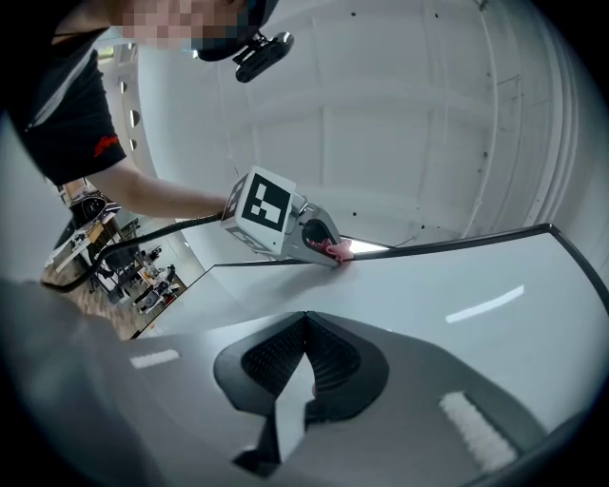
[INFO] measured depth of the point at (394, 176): 170.3 cm
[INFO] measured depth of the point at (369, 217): 216.9 cm
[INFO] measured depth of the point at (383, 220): 207.5 cm
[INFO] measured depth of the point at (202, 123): 246.4 cm
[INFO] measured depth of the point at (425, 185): 152.7 cm
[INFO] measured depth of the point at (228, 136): 262.1 cm
